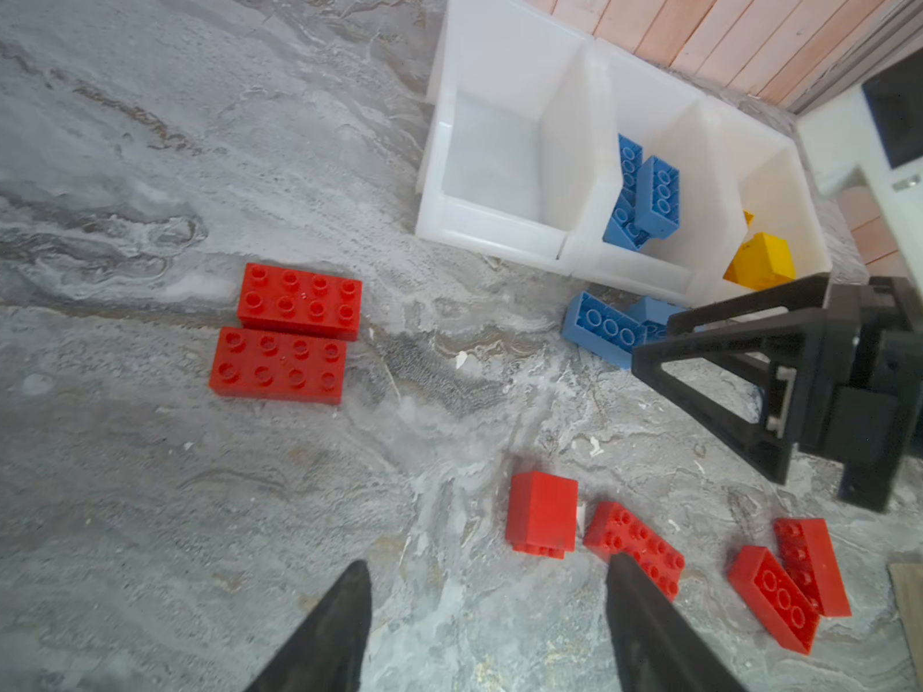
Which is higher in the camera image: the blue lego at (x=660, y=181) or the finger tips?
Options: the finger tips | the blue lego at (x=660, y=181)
the blue lego at (x=660, y=181)
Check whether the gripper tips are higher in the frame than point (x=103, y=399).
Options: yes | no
no
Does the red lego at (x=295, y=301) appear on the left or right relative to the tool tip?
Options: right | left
left
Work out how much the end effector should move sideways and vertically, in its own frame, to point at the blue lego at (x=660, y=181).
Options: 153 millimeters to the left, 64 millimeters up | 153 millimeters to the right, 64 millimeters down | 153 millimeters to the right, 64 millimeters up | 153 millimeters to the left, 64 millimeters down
153 millimeters to the right, 64 millimeters up
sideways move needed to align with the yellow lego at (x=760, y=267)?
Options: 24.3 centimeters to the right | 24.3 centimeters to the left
24.3 centimeters to the right
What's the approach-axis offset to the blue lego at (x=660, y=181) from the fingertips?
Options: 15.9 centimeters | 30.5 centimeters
30.5 centimeters
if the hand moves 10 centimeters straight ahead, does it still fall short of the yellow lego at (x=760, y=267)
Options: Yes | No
Yes
